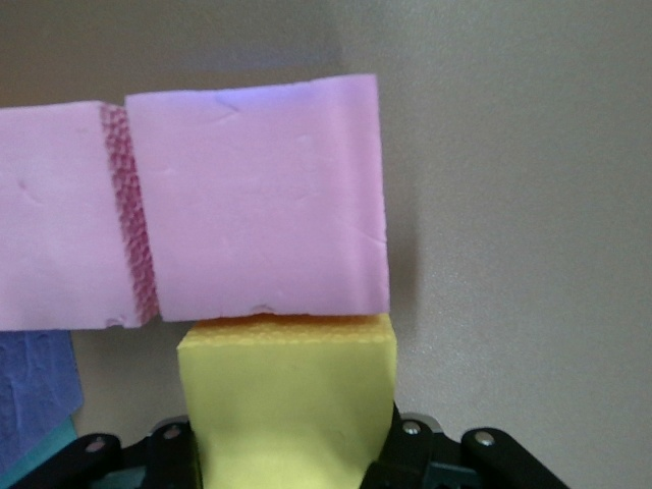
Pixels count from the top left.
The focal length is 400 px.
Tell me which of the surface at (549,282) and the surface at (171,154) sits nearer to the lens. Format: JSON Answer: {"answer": "surface at (171,154)"}
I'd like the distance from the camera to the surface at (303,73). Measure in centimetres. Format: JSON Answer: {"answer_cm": 15}
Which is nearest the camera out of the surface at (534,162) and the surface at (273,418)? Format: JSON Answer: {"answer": "surface at (273,418)"}
